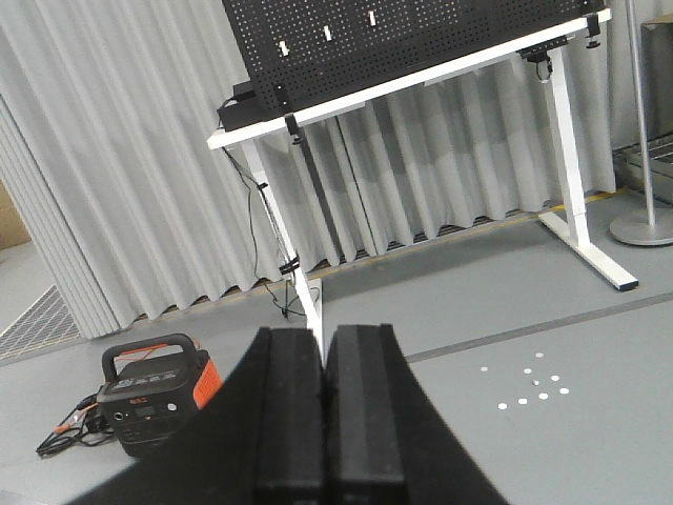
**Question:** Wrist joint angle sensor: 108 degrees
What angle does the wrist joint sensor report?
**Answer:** 108 degrees

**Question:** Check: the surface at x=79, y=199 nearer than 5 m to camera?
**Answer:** yep

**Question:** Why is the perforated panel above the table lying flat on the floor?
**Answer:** It isn't on the floor; the perforated panel is standing upright on the table.

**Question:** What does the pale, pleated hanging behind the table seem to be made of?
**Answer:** It seems to be made of fabric or a flexible plastic sheet.

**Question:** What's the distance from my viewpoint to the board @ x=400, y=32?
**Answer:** Looks like 1.45 m.

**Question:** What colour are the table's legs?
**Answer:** The table's legs are white.

